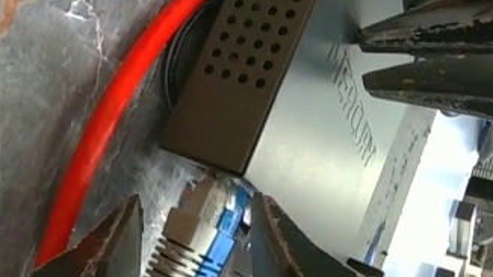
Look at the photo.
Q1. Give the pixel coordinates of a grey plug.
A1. x=189, y=229

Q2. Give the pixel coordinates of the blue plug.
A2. x=204, y=267

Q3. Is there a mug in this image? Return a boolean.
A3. False

